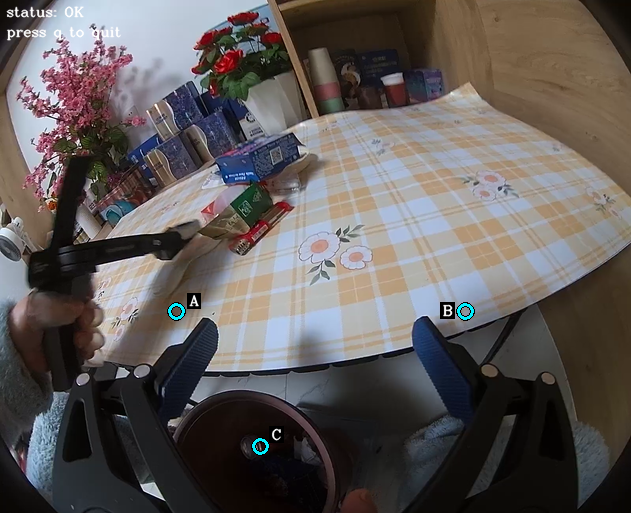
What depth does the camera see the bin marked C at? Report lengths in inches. 12.3
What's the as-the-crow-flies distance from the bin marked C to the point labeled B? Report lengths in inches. 15.6
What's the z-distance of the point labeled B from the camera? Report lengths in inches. 5.2
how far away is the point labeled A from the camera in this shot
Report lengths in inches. 8.5
